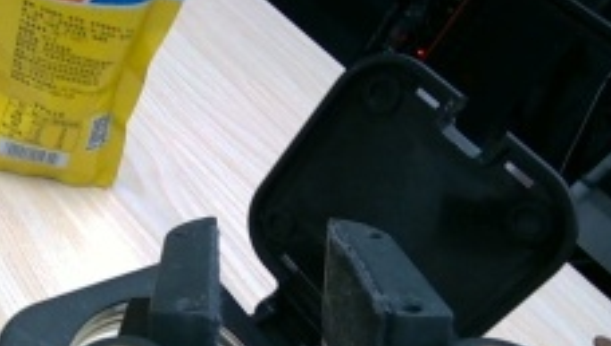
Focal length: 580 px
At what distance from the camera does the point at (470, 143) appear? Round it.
About 6 inches from the camera.
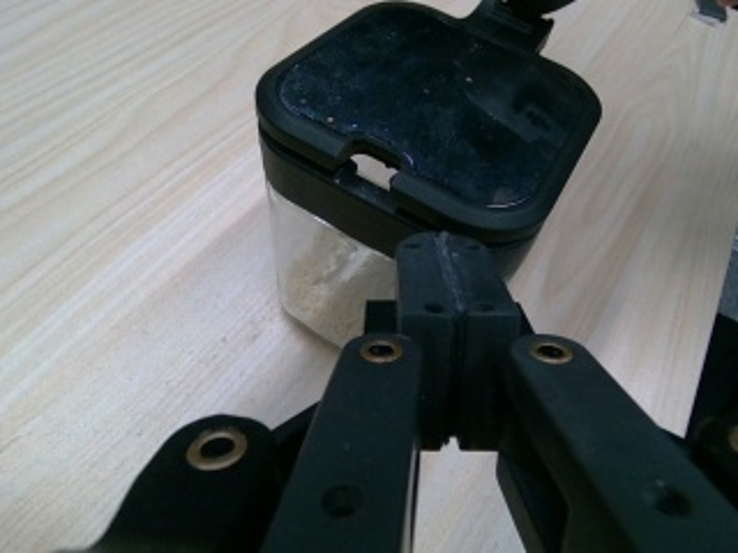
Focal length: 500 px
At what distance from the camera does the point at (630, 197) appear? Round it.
About 9 inches from the camera.
